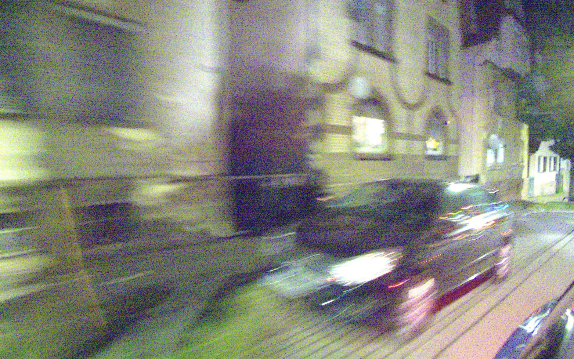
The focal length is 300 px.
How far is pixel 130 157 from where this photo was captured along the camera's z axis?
4821mm

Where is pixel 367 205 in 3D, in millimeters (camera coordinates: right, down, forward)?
(1217, 376, 4608)

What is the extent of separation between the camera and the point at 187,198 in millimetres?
5362

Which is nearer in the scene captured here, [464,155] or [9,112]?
[9,112]

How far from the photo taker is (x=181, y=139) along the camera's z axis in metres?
5.35

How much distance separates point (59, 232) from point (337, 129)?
6.26 m

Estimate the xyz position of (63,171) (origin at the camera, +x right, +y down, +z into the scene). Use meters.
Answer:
(-3.16, -0.11, 4.27)

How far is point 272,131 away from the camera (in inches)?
363

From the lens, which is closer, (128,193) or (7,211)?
(7,211)

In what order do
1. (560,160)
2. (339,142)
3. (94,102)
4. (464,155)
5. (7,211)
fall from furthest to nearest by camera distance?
(560,160) → (464,155) → (339,142) → (94,102) → (7,211)

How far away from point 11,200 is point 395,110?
9.61 meters

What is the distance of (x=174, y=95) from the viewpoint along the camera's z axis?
5239 millimetres

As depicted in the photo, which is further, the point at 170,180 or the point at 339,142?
the point at 339,142

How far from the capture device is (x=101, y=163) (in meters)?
4.57

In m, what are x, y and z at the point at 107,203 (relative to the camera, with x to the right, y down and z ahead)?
(-2.70, 0.34, 4.55)

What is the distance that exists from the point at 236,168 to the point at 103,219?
6.35 metres

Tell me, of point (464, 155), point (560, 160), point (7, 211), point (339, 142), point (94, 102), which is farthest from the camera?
point (560, 160)

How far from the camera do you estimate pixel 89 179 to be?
174 inches

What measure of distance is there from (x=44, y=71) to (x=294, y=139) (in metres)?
5.63

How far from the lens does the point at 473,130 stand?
1579cm

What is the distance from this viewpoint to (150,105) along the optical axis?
4.99 m

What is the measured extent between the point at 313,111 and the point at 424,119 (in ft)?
18.5

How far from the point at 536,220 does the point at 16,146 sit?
13.9 m
